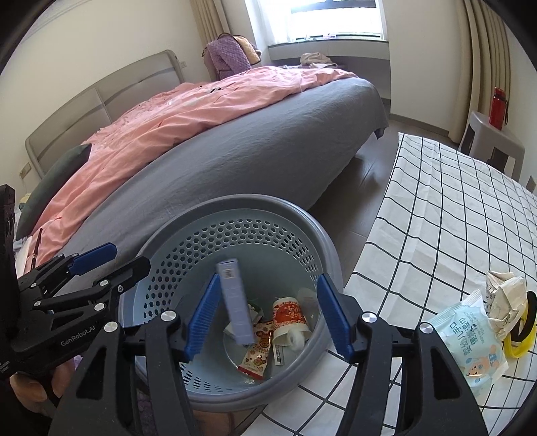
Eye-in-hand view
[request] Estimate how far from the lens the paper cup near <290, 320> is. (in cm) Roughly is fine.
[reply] It's about 34 centimetres away.
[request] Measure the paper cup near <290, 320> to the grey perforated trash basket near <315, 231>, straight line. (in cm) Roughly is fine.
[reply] My estimate is 21 centimetres.
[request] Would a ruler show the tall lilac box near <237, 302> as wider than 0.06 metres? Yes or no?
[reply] No.
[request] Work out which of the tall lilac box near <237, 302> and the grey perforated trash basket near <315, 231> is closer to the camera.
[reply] The grey perforated trash basket is the nearer one.
